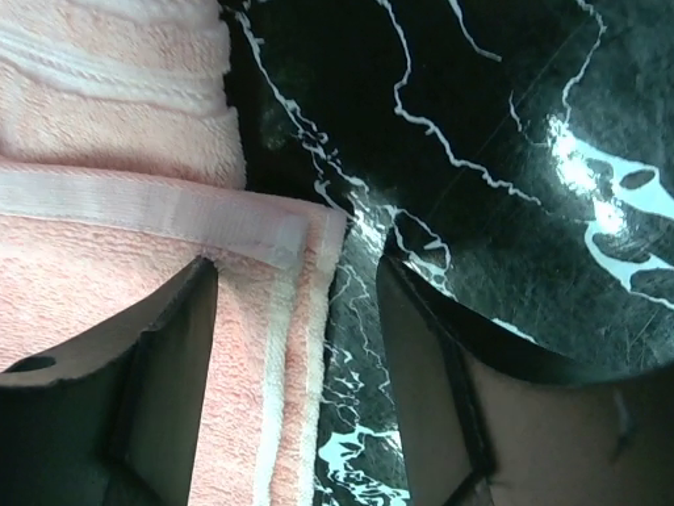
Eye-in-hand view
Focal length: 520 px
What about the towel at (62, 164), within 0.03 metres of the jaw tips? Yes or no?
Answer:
No.
